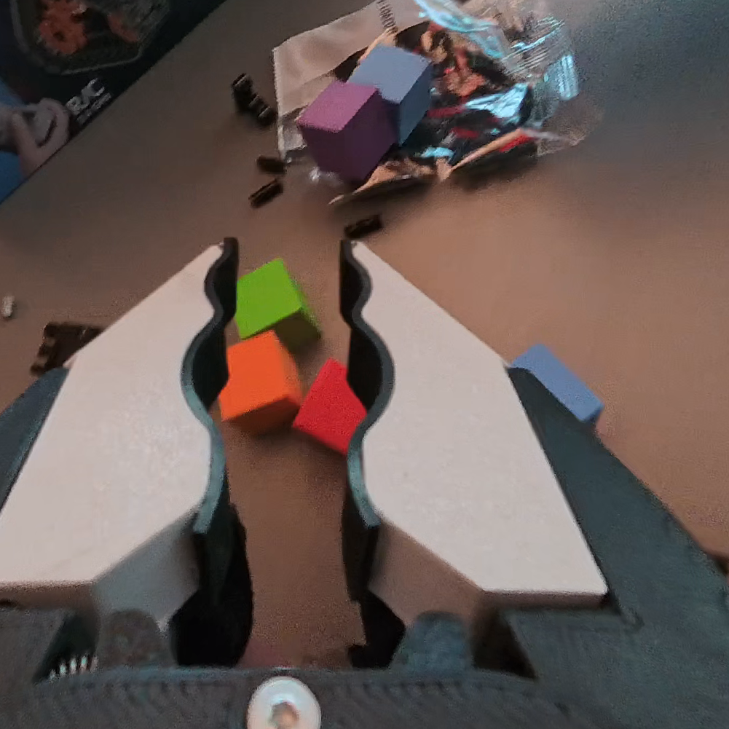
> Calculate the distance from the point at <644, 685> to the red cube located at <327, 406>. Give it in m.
Looks like 0.139m.
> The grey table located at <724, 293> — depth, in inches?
8.2in or so.
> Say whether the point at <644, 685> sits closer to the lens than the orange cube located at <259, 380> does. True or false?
true
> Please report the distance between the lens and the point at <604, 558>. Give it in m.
About 0.072m.
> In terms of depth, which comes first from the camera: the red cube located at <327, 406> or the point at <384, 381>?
the point at <384, 381>
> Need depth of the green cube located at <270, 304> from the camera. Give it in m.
Close to 0.215m.
